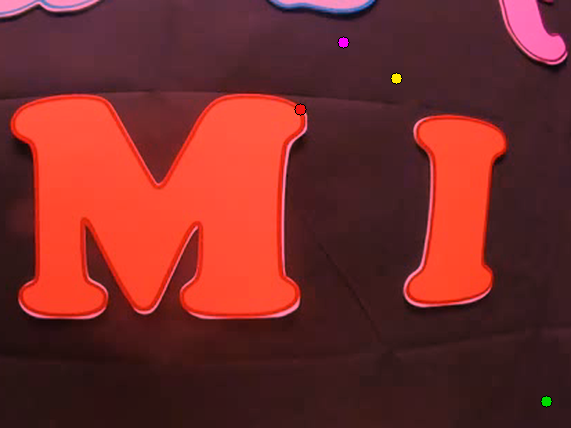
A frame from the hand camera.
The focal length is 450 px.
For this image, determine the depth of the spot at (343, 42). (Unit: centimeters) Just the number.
58.1
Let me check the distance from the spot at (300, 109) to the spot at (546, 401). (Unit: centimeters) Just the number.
73.3
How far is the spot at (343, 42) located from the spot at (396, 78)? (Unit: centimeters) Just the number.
9.3
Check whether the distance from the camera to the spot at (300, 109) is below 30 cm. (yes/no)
no
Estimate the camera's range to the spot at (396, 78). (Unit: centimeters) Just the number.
59.6
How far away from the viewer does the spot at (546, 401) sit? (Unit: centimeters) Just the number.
67.1
